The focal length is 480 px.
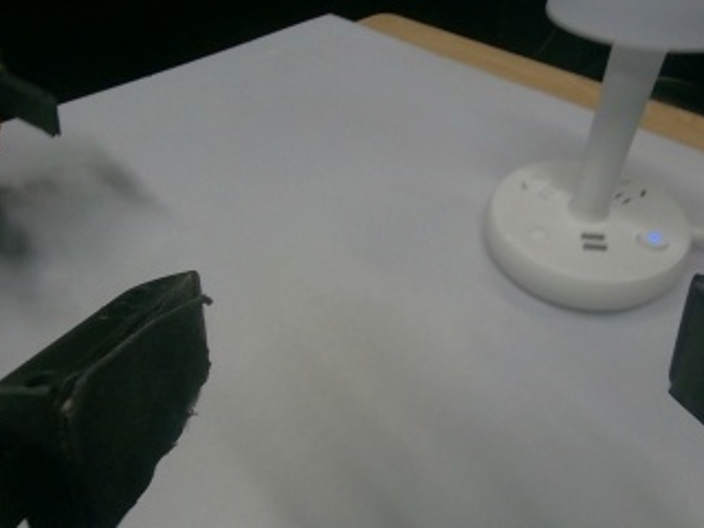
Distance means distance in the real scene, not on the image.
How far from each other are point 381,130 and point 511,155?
0.11m

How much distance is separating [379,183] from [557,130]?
0.546 feet

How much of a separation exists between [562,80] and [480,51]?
11.0 cm

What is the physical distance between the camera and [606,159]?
0.796ft

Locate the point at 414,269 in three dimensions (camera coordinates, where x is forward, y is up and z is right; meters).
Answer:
(0.298, -0.003, 0.040)

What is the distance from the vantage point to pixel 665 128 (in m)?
0.42

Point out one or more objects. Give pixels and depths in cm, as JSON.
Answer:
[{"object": "lamp", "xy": [617, 166], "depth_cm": 24.5}]

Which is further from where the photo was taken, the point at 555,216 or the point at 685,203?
the point at 685,203

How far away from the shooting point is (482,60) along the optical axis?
0.54 meters

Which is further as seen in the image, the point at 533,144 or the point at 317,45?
the point at 317,45

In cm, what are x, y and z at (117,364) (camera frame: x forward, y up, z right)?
(6.3, -1.3, -2.9)

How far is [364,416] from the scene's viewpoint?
232mm

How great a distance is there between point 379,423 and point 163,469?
0.10 meters

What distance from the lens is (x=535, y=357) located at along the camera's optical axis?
24.5 centimetres

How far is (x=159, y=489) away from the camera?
218 millimetres

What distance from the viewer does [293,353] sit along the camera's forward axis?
0.26 metres

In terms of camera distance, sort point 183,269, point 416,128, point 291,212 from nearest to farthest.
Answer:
point 183,269
point 291,212
point 416,128

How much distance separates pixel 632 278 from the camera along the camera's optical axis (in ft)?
0.79
